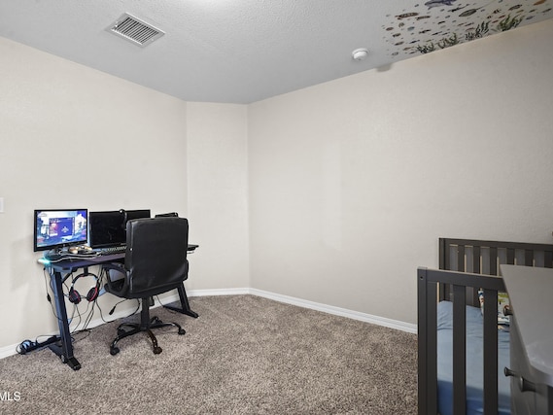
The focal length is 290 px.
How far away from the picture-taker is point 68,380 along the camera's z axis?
1850mm

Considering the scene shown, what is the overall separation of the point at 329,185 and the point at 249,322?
1.62 meters

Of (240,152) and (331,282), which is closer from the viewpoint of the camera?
(331,282)

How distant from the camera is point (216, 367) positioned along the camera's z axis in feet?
6.65

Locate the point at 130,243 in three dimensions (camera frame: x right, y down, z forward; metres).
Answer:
(-1.08, 0.26, 2.09)

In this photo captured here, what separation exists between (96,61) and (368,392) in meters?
3.35

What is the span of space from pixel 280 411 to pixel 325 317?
1452 millimetres

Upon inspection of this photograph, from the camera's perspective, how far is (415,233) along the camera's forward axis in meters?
2.67

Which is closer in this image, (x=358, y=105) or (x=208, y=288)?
(x=358, y=105)

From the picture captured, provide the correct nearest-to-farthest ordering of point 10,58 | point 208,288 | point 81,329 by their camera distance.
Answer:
point 10,58, point 81,329, point 208,288

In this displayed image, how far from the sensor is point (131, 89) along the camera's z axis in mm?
2998

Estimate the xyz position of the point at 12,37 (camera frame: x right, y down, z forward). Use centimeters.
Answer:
(-201, -129, 211)

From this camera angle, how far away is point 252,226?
3.72 meters

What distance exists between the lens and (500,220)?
2.34 meters

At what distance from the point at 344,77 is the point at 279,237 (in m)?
1.89

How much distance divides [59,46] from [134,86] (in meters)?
0.81

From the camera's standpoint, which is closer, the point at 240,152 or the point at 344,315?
the point at 344,315

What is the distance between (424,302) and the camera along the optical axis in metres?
1.24

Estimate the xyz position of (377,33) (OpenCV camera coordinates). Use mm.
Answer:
(760, -1316, 2227)

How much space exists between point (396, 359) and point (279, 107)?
279 cm

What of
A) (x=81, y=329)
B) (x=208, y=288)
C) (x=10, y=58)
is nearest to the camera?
(x=10, y=58)

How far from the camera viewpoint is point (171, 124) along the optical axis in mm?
3413

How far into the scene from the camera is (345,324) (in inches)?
111
